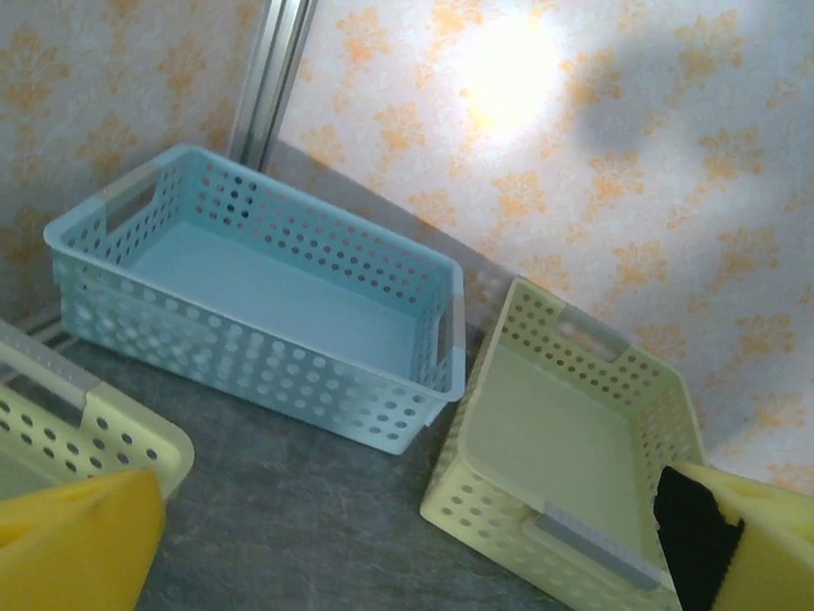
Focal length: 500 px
**Question:** Compared with the yellow basket located at <572, 420>, is the blue basket located at <210, 273> further right or left in the photo?
**Answer:** left

**Question:** Would the blue basket located at <210, 273> be narrow enough for fingers opened to 60 centimetres?
**Answer:** yes

**Question:** Which direction on screen, down or up, brings the blue basket located at <210, 273> to the yellow basket located at <572, 420>?
**Answer:** down

